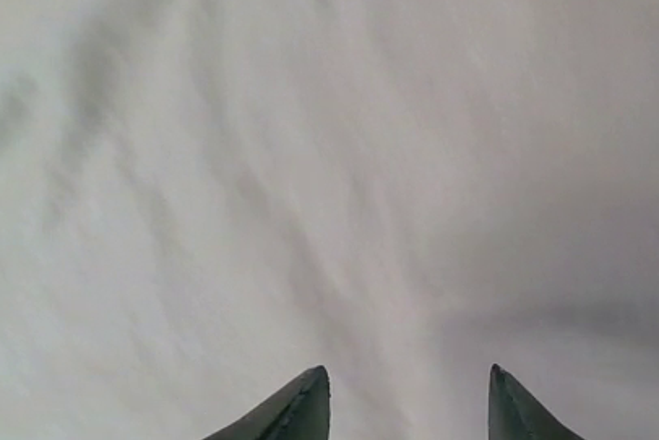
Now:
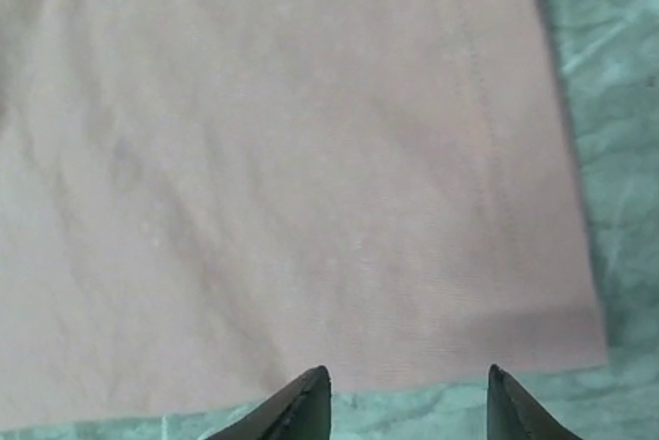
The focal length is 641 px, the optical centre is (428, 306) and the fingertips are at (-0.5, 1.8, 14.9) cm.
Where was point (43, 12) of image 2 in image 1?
[167, 14]
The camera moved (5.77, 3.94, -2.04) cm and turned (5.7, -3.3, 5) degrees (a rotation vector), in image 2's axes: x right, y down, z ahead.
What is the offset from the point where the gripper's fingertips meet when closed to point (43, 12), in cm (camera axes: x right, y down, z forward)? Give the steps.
Same point in image 1: (167, 14)
Lens distortion: small
Corrected for the turn = (167, 14) rotated by (-5.7, 3.3, -5) degrees = (198, 114)
Parallax in x = 198 - 43 = 155 px
Pixels from centre = 198 - 428 = -230 px
Depth = (focal length * move right - pixels from centre * move ahead) / parallax = (641 * 5.77 - (-230) * (-2.04)) / 155 = (3698.57 - 469.2) / 155 = 3229.37 / 155 = 20.8 cm
Right of the camera ~ -12.7 cm
Down from the camera ~ -9.7 cm
Offset = (right, down, depth) - fingertips = (-12.7, -9.7, 20.8) - (-0.5, 1.8, 14.9) = (-12.2, -11.5, 5.9) cm
Between the fingers? no
